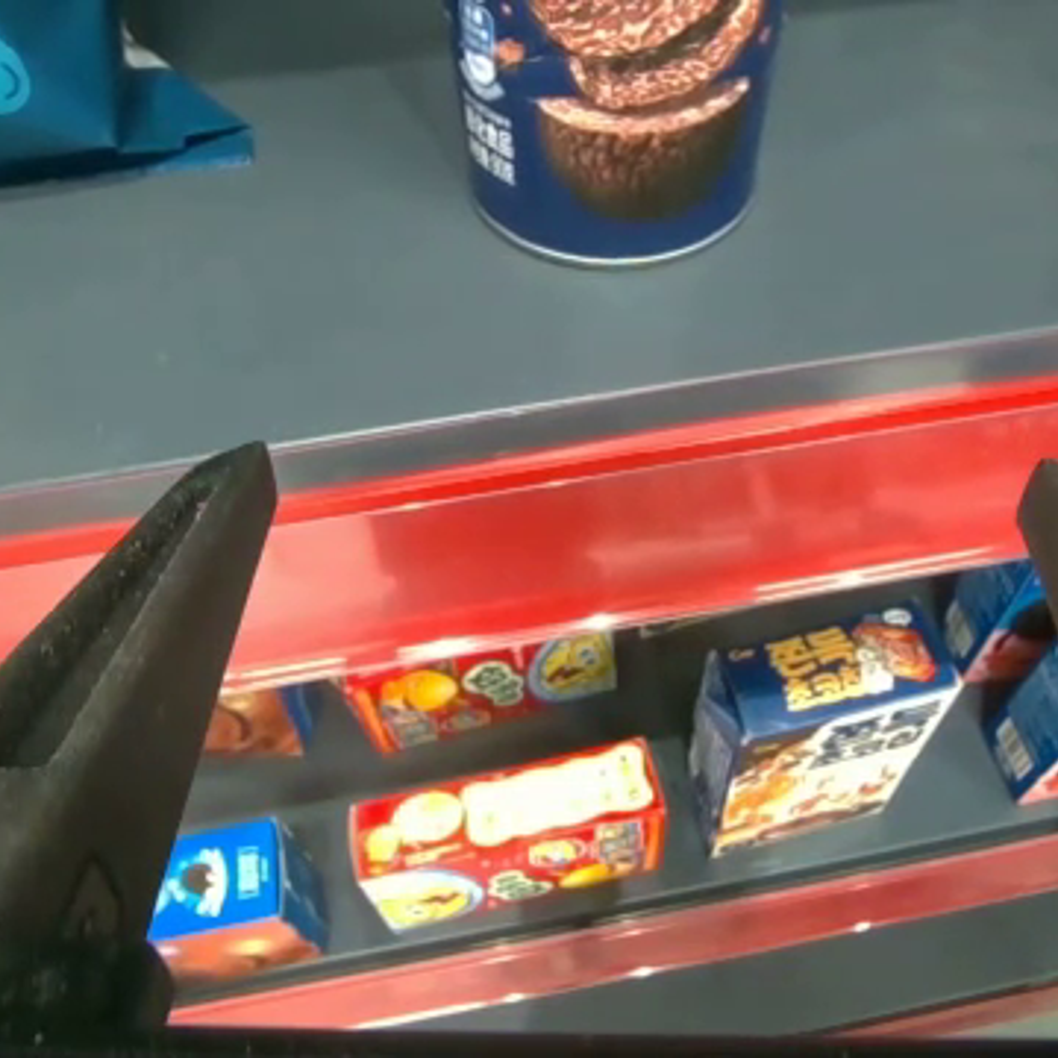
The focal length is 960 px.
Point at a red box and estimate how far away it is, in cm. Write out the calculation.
Location: (474, 841)
Edge pixels: (359, 872), (662, 798)
Span in the image = sqrt((662 - 359)^2 + (872 - 798)^2) = 312 px
Actual span ≈ 14.8 cm
Depth = focal length * actual span / span in the image = 960 * 14.8 / 312 = 45.5 cm
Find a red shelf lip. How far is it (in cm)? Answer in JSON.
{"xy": [683, 938], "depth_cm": 51.8}
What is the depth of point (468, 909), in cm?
49.6
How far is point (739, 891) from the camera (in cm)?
51.4
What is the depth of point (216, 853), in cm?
45.3
